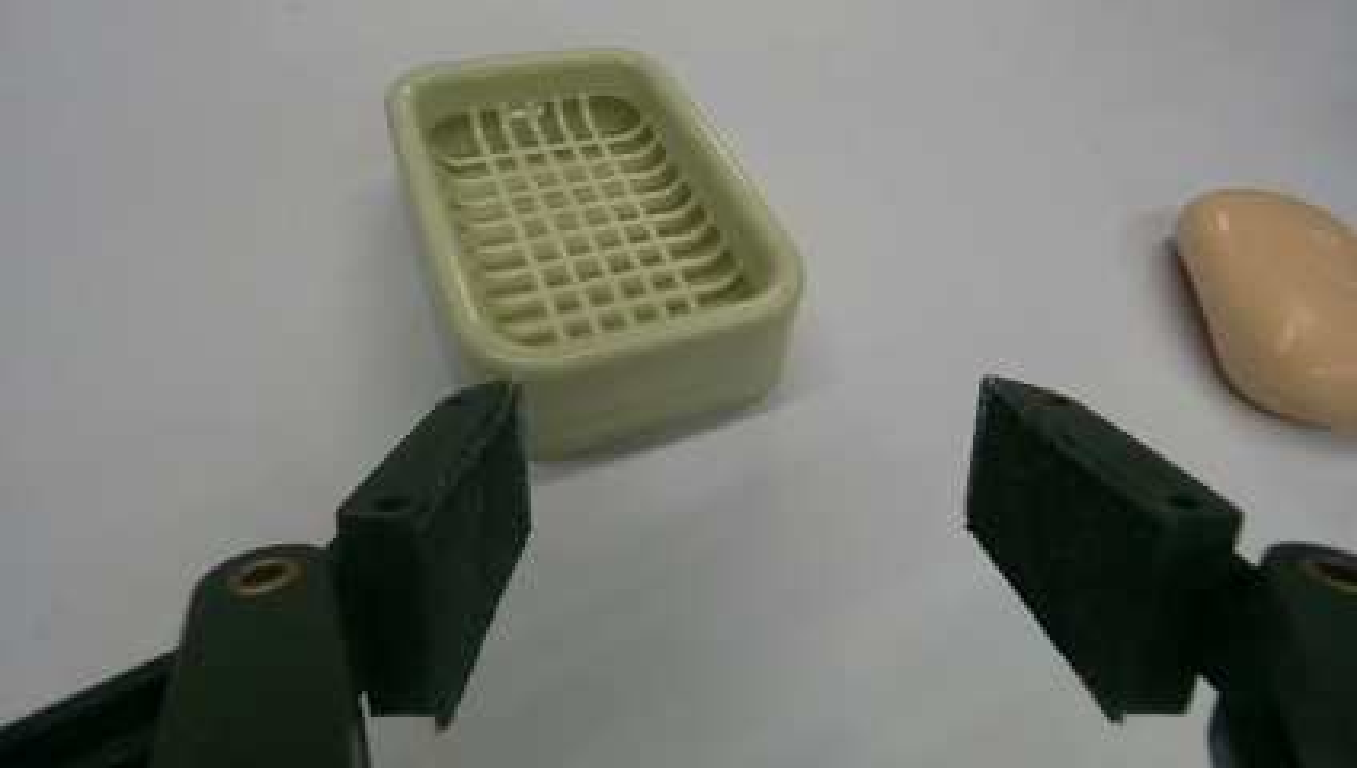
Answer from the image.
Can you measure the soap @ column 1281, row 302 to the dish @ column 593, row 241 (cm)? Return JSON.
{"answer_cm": 19.5}

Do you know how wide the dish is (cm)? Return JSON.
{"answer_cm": 8.4}

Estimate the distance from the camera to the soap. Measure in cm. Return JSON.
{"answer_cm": 19.6}

